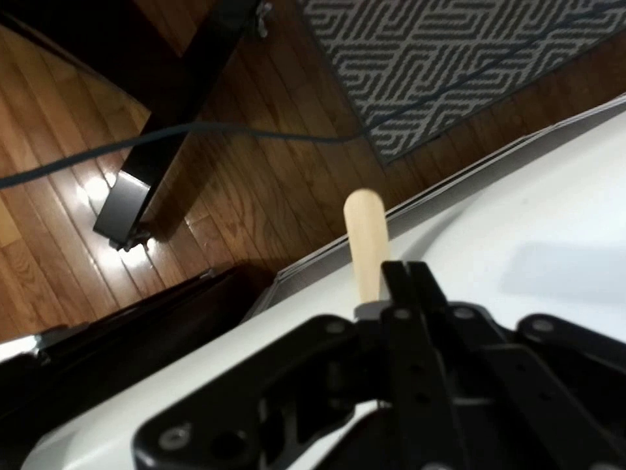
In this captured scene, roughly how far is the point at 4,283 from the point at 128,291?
12.15 inches

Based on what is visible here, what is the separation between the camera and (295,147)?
115.2 centimetres

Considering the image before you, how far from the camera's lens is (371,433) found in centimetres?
8.8

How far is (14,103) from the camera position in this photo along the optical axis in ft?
3.943

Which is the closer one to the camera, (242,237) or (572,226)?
(572,226)

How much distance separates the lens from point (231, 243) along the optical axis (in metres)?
1.168

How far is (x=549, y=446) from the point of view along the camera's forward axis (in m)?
0.075

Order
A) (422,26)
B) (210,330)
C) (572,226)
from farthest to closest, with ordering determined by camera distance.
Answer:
(422,26), (210,330), (572,226)

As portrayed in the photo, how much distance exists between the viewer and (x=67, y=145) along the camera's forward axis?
1.198 meters

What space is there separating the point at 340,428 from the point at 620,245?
155 mm

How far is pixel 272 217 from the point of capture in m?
1.160

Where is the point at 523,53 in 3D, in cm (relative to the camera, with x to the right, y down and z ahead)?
(49.9, -43.0, 113.3)

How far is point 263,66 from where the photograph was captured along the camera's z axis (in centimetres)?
115.8

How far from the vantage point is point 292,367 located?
104 mm

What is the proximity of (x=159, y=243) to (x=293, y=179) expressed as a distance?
364 mm

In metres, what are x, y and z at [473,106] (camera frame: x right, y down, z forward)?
(0.383, -0.307, 1.141)

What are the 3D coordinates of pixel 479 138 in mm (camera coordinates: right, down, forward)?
(400, -231, 1145)

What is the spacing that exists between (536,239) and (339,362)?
12.6 cm

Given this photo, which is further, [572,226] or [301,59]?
[301,59]

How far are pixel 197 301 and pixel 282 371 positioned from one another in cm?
61.9

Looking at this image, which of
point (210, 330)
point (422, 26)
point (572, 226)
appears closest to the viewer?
point (572, 226)

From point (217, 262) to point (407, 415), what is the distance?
1.118 meters

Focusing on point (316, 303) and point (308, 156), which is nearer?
point (316, 303)
